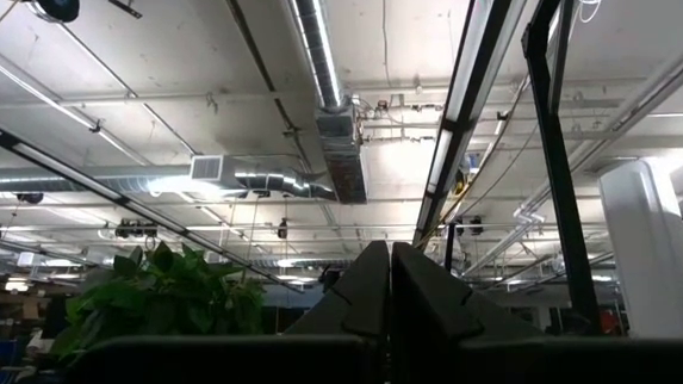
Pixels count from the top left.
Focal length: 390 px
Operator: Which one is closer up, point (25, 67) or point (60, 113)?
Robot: point (25, 67)
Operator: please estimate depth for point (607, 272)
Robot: 483cm
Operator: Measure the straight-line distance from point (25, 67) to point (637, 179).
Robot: 499cm
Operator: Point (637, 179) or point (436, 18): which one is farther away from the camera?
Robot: point (637, 179)
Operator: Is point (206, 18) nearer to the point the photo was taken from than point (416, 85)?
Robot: yes
